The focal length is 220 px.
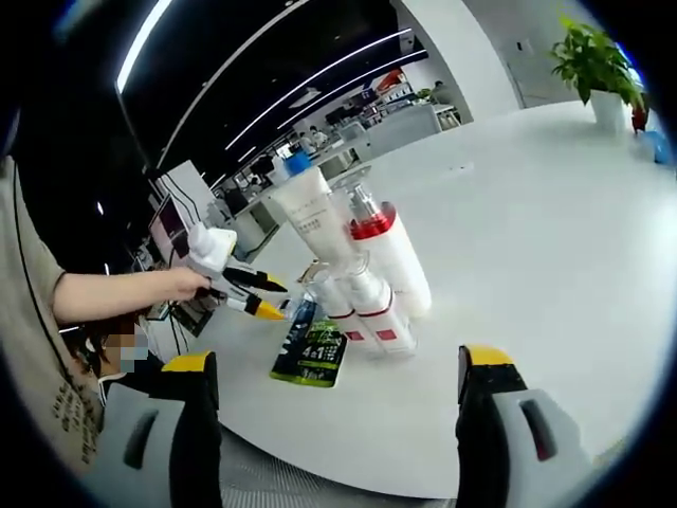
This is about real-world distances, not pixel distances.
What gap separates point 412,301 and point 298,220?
0.449ft

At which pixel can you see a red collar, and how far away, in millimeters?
(374, 223), 177 millimeters

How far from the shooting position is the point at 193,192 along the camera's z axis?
3.072m

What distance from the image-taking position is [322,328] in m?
0.291

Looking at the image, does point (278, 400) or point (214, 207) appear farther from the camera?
point (214, 207)

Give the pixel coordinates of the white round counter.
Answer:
[529,254]

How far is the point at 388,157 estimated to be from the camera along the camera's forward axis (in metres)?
0.930

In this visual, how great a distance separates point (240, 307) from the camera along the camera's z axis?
0.322 meters

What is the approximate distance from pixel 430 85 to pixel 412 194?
4.540 meters

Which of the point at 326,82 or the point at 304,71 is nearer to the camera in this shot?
the point at 304,71

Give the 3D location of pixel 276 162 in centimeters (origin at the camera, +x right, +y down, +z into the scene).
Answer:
(-82.9, -123.7, 279.6)

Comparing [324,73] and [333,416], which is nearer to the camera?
[333,416]

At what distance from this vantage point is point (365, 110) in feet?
12.645

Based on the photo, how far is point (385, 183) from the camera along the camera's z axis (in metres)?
0.646

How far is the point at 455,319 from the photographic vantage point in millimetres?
199

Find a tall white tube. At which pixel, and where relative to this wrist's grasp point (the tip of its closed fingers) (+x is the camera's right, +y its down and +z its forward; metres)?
(312, 217), offset (-0.034, -0.088, 0.076)

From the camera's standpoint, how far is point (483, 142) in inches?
20.16

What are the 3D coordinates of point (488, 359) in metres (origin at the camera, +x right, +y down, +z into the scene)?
(0.069, 0.049, 0.076)

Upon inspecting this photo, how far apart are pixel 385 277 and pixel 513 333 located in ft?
0.450

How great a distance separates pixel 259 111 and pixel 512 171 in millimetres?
4517
